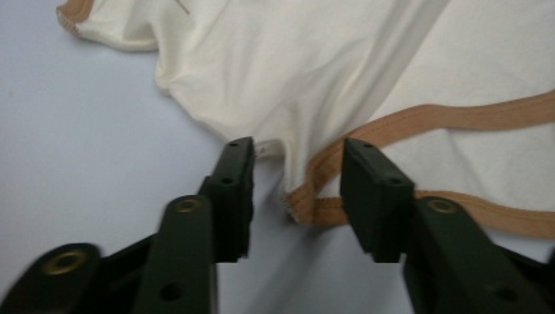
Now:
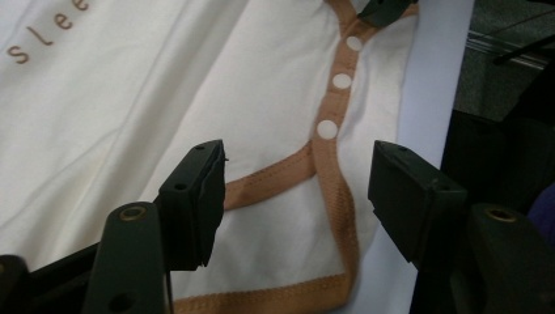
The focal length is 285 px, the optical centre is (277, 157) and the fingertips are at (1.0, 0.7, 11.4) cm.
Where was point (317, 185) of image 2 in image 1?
out of view
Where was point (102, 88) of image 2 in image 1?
[345, 1]
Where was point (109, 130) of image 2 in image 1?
[353, 39]
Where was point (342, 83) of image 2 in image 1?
out of view
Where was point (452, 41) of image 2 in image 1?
out of view
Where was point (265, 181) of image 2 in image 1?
[513, 112]
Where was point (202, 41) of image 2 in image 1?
out of view
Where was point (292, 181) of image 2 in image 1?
[544, 118]
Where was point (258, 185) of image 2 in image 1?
[505, 114]
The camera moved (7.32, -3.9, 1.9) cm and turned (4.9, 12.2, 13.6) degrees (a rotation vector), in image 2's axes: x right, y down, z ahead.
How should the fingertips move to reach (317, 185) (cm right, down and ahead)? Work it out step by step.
In image 1: out of view, so can't triangulate
Depth ≈ 12.4 cm
Right of the camera = (x - centre x) · depth / focal length = (317 - 277) · 12.4 / 285 = 1.7 cm
Down from the camera = (y - centre y) · depth / focal length = (185 - 157) · 12.4 / 285 = 1.2 cm
Offset = (right, down, depth) - fingertips = (1.7, 1.2, 12.4) - (1.0, 0.7, 11.4) = (0.7, 0.5, 1.0) cm
Would closing now pinch that exact spot? maybe
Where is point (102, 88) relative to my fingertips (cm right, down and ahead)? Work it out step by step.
In image 1: (345, 1)
Lens distortion: small
Corrected for the turn = (345, 1) rotated by (-4.9, -12.2, -13.6) degrees = (249, 29)
Shift in x = 249 - 102 = 147 px
Pixels from centre = 249 - 277 = -28 px
Depth = (focal length · move right - pixels from centre · move ahead) / shift = (285 · 7.32 - (-28) · 1.9) / 147 = (2086.2 - (-53.2)) / 147 = 2139.4 / 147 = 14.6 cm
Right of the camera ≈ -9.1 cm
Down from the camera ≈ -3.6 cm
Offset = (right, down, depth) - fingertips = (-9.1, -3.6, 14.6) - (1.0, 0.7, 11.4) = (-10.1, -4.3, 3.2) cm
Would closing now pinch that exact spot? no
